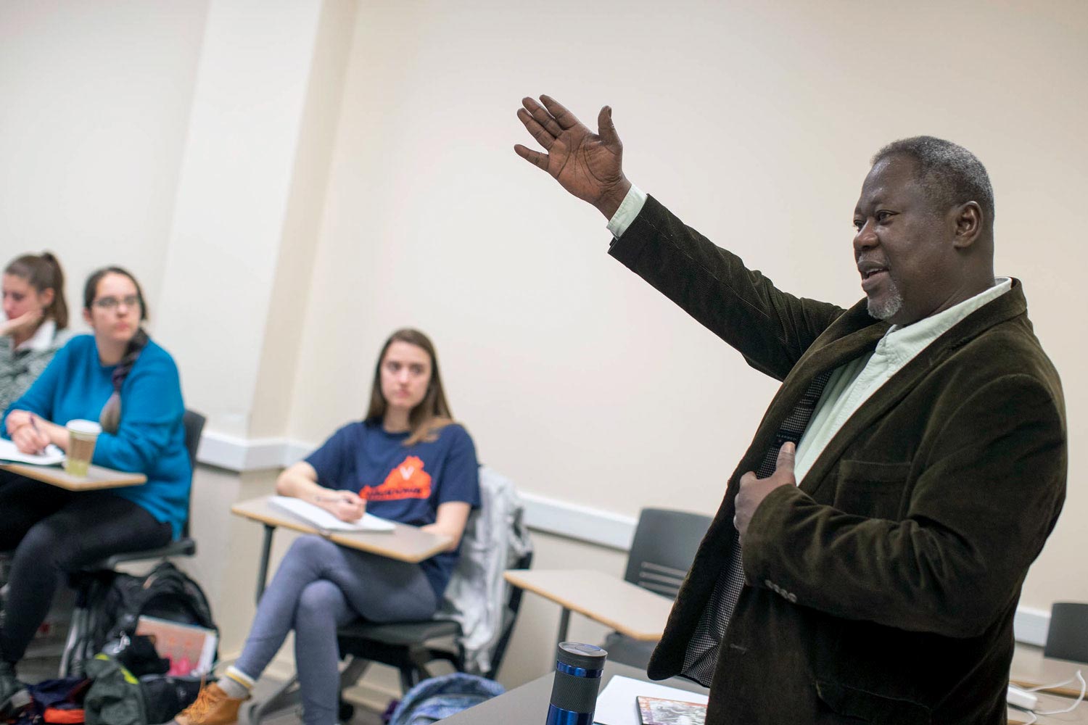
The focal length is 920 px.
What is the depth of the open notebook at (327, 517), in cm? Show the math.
Endpoints: (269, 503), (394, 529)
Physical size ~ 39.0 cm
Size in the image = sqrt((394 - 269)**2 + (529 - 503)**2) = 128 px
Distance = focal length * physical size / size in the image = 920 * 39.0 / 128 = 280.3 cm
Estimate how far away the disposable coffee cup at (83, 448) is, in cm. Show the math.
Endpoints: (84, 419), (81, 476)
Physical size ~ 17.6 cm
Size in the image = sqrt((84 - 81)**2 + (476 - 419)**2) = 57 px
Distance = focal length * physical size / size in the image = 920 * 17.6 / 57 = 284.1 cm
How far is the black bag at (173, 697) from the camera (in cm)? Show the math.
Endpoints: (140, 681), (206, 681)
Physical size ~ 20.0 cm
Size in the image = 206 - 140 = 66 px
Distance = focal length * physical size / size in the image = 920 * 20.0 / 66 = 278.8 cm
